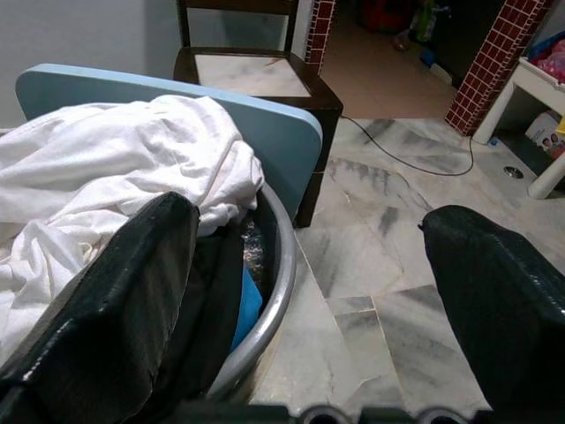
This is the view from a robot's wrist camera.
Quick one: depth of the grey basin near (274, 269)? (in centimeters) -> 34.5
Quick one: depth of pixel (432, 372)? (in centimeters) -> 88.7
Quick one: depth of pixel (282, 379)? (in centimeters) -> 83.1
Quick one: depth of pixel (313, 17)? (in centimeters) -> 118.0
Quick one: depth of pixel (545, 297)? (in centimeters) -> 6.1
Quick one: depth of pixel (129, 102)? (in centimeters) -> 42.9
